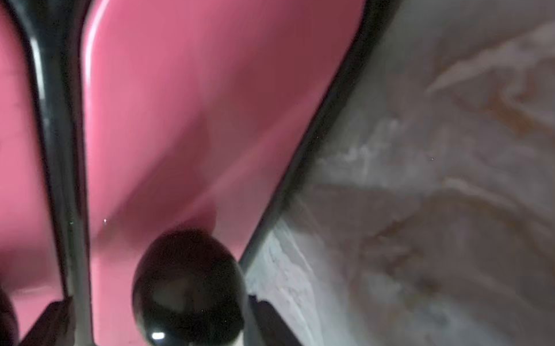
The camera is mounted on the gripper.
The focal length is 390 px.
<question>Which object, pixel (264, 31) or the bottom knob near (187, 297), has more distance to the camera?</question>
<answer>Probably the bottom knob near (187, 297).</answer>
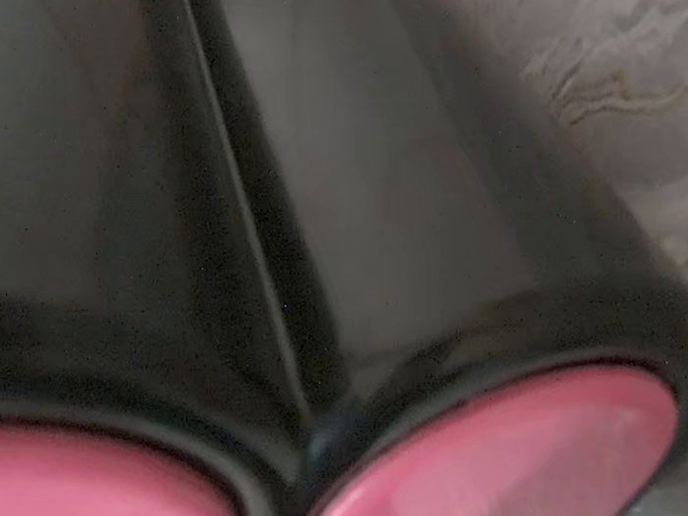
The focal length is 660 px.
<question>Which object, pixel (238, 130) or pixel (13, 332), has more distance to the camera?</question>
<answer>Probably pixel (238, 130).</answer>
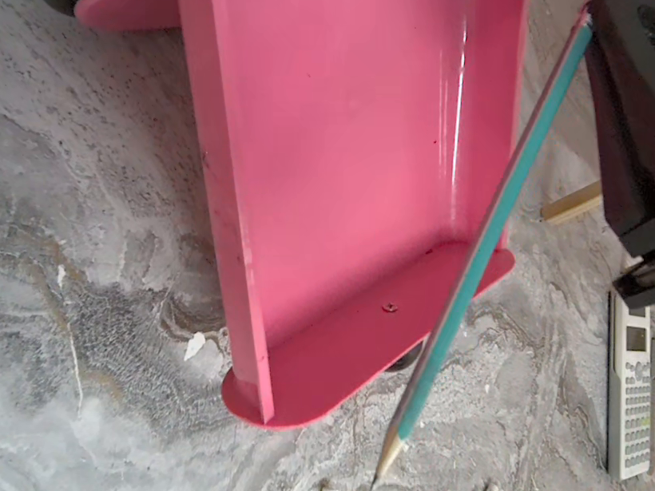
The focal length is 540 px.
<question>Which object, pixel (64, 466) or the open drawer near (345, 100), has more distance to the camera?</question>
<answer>Probably the open drawer near (345, 100).</answer>
